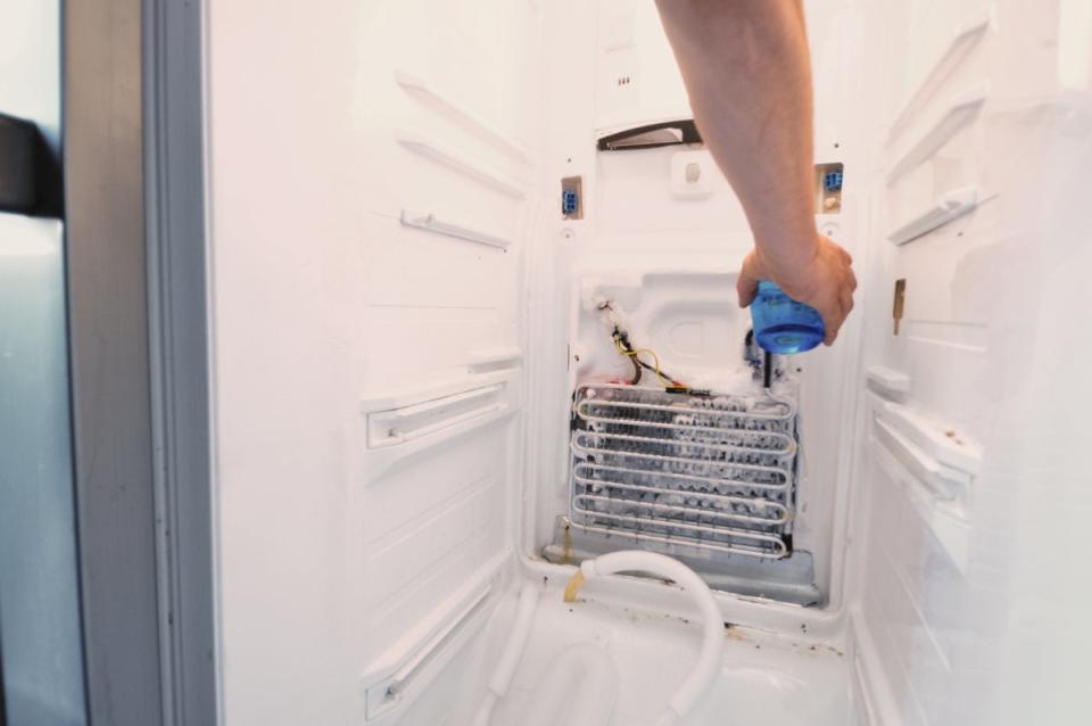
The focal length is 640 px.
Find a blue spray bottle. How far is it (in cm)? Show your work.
Pixel: (784, 321)
Edge pixels: (754, 298), (816, 345)
Span in the image = √((816 - 754)² + (345 - 298)²) = 78 px
Real span ≈ 6.5 cm
Depth = focal length · real span / span in the image = 640 · 6.5 / 78 = 53.3 cm
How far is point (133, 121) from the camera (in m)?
0.379
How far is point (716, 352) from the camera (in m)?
0.777
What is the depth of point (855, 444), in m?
0.706
